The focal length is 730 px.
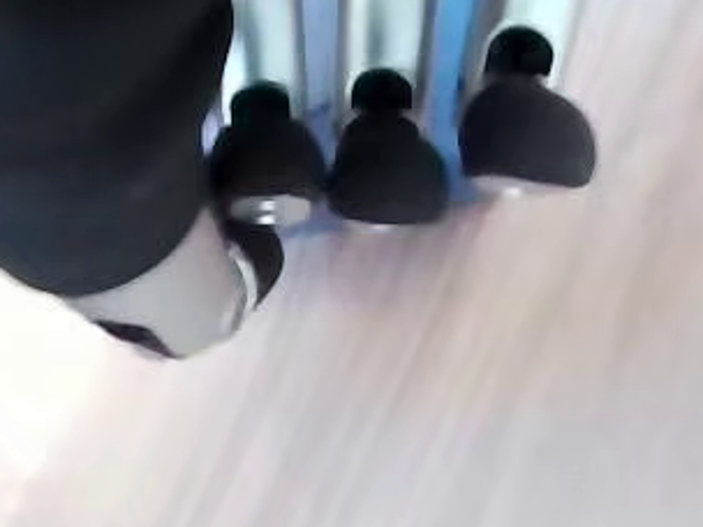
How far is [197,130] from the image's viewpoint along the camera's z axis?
0.259ft

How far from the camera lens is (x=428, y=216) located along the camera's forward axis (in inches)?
5.14

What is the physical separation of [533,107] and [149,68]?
76mm

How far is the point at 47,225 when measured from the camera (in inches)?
2.80

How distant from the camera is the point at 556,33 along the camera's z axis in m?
0.127

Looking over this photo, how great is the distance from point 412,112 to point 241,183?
36 mm

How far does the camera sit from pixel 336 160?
0.130 m

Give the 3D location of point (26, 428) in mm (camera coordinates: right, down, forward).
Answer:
(-188, 96, 397)

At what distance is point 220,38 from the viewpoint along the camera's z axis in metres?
0.077

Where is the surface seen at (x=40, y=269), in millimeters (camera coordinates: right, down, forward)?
(-34, 1, 77)

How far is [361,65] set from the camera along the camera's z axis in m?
0.132

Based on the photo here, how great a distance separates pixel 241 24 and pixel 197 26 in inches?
2.07

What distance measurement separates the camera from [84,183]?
0.224ft

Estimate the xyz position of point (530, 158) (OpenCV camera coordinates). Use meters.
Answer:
(0.027, -0.016, 0.122)

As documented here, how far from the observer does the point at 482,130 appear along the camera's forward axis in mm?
125
